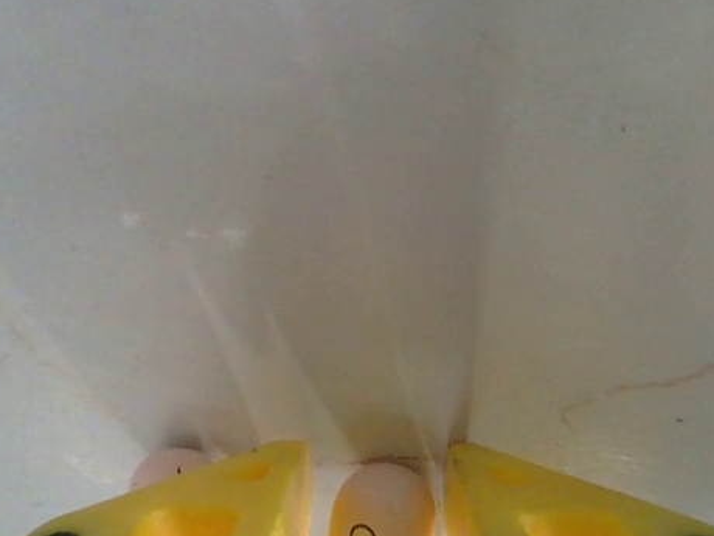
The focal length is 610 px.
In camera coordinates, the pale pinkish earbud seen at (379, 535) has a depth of 85mm.
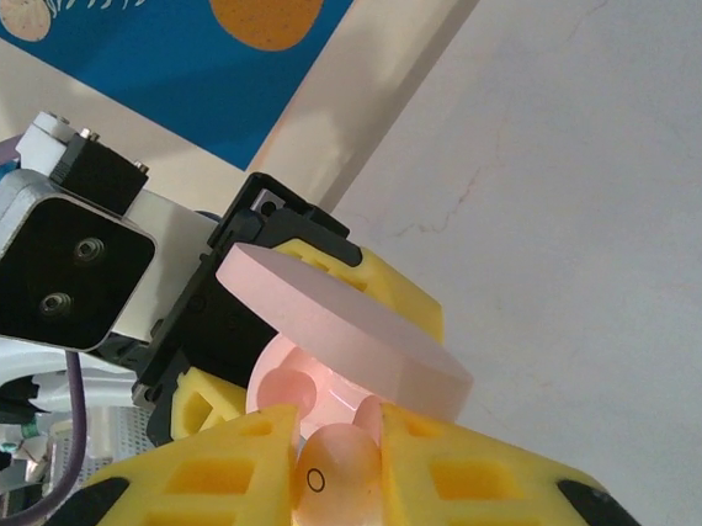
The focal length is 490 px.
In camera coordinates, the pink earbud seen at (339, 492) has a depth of 85mm.
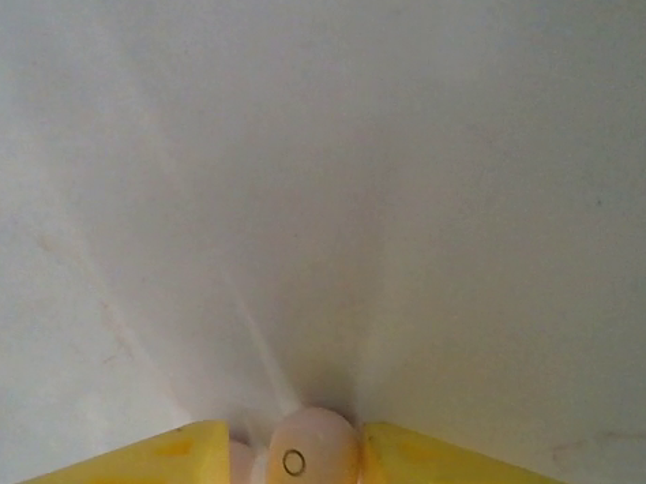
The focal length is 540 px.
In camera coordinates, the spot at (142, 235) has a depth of 93mm.
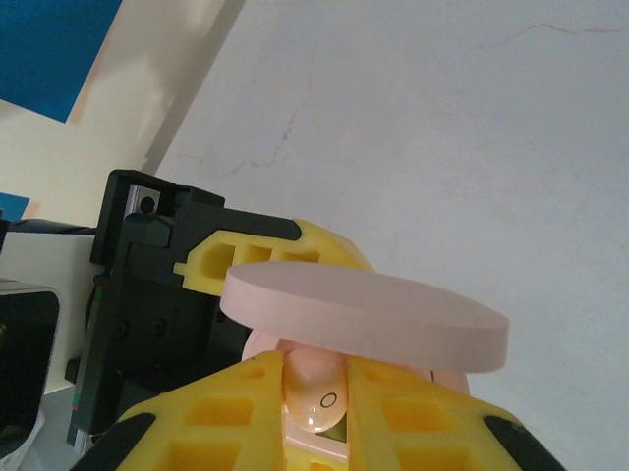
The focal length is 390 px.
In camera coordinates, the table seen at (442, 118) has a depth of 408mm.
